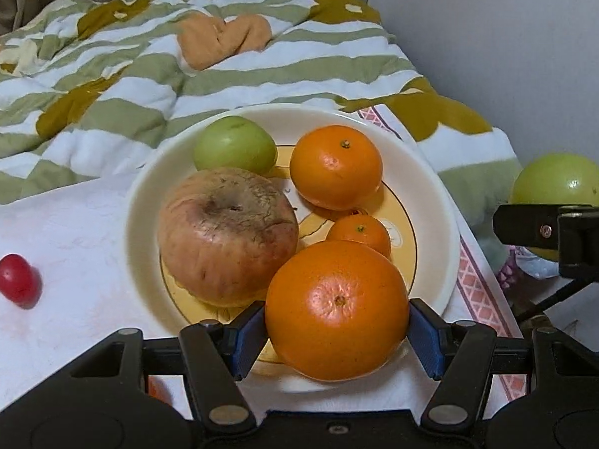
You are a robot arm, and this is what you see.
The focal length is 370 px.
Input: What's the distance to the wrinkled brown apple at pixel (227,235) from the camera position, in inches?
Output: 6.1 inches
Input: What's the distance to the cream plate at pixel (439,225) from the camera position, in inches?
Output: 8.9 inches
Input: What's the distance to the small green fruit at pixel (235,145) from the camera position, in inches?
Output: 8.4 inches
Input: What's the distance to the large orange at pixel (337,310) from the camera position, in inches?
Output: 4.9 inches
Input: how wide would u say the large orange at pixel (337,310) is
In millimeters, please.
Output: 53 millimeters
